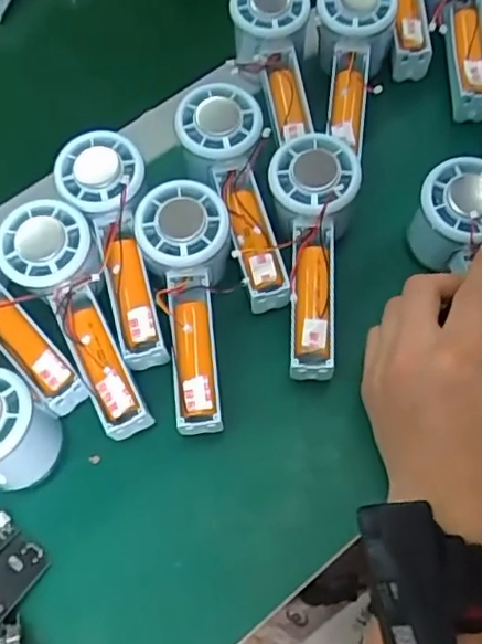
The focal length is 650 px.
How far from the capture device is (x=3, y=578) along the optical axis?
36.8cm

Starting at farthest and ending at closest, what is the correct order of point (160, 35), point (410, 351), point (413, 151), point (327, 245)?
point (160, 35)
point (413, 151)
point (327, 245)
point (410, 351)

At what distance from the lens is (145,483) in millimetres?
394

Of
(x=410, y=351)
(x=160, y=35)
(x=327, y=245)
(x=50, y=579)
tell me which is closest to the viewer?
(x=410, y=351)

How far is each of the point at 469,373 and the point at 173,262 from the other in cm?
18.1

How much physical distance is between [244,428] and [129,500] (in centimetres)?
8.2

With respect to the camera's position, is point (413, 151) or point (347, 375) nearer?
point (347, 375)

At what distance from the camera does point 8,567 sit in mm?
372

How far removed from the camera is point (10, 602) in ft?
1.18

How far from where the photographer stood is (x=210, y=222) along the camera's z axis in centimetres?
40.2

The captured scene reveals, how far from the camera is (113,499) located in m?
0.39

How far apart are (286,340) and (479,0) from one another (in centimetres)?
30.6

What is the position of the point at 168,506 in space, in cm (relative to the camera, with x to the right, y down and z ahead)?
(-4.3, 11.0, 38.8)

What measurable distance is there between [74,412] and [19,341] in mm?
55

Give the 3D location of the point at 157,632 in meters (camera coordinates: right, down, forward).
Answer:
(-0.046, 0.170, 0.356)

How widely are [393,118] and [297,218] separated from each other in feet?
0.49

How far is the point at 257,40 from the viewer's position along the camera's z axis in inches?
18.76

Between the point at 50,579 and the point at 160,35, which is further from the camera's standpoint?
the point at 160,35

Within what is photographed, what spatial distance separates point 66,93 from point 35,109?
45mm

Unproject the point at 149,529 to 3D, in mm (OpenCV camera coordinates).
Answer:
(-54, 122, 382)

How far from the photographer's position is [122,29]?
30.28 inches

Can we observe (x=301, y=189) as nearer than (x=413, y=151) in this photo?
Yes

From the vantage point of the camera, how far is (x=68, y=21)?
688 mm
